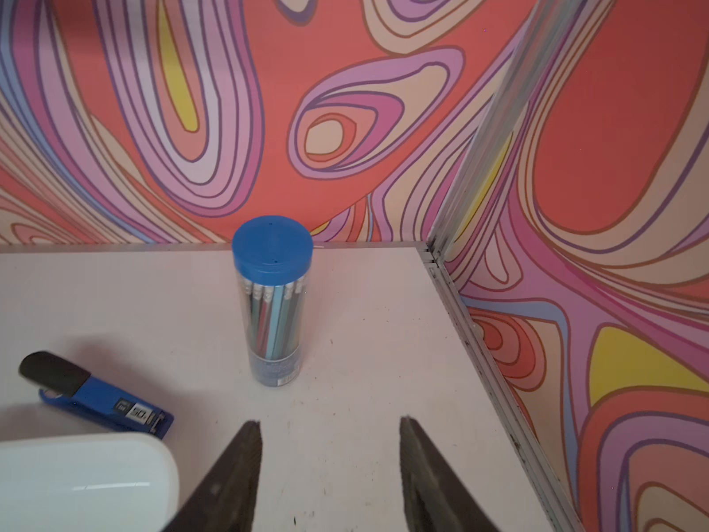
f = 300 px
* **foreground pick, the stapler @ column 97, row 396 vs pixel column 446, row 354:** the stapler @ column 97, row 396
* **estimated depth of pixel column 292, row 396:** 0.366 m
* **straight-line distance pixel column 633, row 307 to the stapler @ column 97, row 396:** 0.540 m
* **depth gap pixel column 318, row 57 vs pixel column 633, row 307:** 0.072 m
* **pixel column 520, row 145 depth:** 0.437 m
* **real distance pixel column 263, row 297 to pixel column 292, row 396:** 0.176 m
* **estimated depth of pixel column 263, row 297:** 0.245 m
